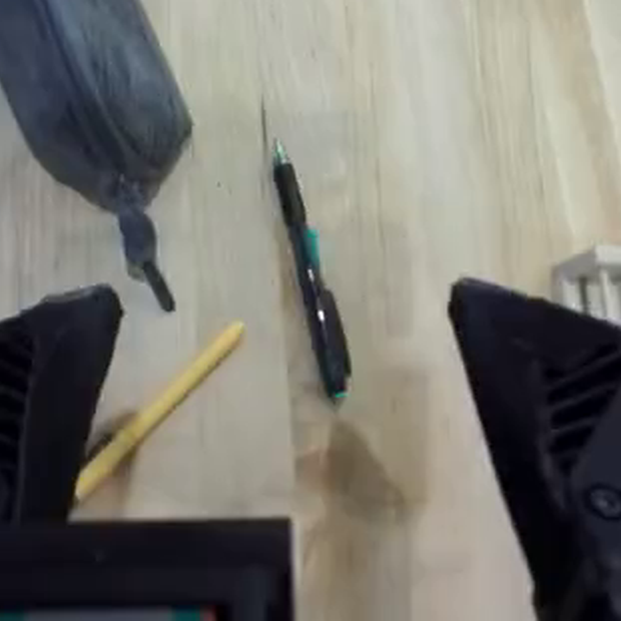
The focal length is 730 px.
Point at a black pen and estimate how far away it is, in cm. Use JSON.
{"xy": [312, 282], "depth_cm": 38.8}
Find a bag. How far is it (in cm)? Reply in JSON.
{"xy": [74, 40], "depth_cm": 31.3}
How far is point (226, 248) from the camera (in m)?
0.39
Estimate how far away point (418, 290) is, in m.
0.41
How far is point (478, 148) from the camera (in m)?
0.44
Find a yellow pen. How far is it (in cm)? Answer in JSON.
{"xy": [164, 400], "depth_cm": 35.7}
